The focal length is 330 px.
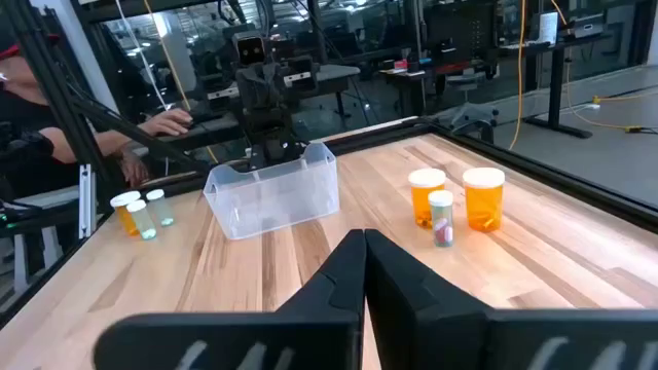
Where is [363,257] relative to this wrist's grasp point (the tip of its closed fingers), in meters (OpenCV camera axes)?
(-0.004, -0.001, -0.027)

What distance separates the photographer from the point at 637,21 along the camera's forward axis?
4268 millimetres

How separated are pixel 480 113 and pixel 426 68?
1436mm

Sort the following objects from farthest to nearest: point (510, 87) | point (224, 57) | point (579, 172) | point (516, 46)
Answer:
point (510, 87) → point (516, 46) → point (579, 172) → point (224, 57)

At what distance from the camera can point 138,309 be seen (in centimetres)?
37.6

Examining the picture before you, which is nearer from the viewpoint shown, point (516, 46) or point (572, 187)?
point (572, 187)

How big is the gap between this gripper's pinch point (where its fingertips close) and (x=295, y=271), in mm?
297

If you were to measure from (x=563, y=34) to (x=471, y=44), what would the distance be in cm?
91.7

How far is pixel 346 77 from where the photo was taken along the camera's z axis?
3.556 ft

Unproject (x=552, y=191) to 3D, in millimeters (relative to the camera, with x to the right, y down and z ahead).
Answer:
(290, 9, 444)

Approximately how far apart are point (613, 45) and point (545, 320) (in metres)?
5.964

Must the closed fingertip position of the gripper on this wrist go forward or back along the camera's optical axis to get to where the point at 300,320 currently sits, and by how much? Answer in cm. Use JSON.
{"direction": "back", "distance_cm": 7.4}

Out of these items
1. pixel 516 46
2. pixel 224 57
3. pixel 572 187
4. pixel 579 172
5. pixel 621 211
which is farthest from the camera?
pixel 516 46

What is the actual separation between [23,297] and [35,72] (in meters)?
0.392

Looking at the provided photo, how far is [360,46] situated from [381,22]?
13.13 inches

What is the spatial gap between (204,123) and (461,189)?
2.865 ft

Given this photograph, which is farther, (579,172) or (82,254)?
(579,172)

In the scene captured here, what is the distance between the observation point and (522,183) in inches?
18.85

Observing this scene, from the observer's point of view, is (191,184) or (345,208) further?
(191,184)

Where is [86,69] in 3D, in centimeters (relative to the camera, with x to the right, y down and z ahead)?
(-214.5, -99.1, 281.5)

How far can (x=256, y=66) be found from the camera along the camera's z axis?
50.4cm

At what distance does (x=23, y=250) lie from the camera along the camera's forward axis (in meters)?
0.611

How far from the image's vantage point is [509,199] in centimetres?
44.6

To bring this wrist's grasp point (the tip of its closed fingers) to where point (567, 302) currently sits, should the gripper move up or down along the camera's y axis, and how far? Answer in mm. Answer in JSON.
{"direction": "down", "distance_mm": 82}

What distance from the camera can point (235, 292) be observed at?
1.223ft

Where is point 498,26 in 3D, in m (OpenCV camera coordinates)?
(1.123, -1.107, 2.295)

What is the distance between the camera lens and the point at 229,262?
0.432m
